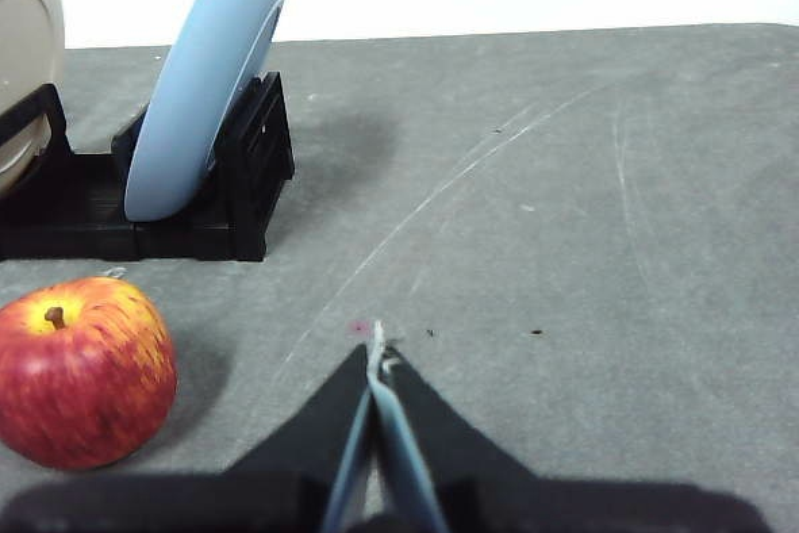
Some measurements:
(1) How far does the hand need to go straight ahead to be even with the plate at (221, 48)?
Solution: 18.9 cm.
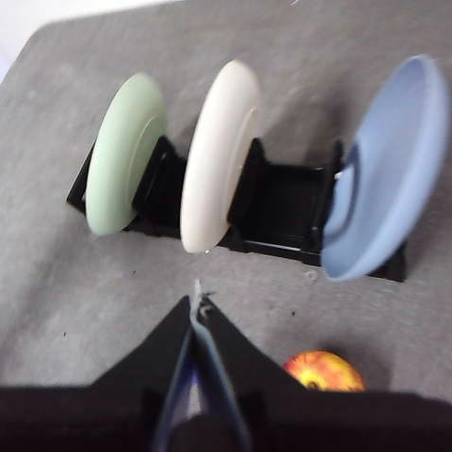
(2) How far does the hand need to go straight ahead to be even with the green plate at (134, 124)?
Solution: 33.2 cm.
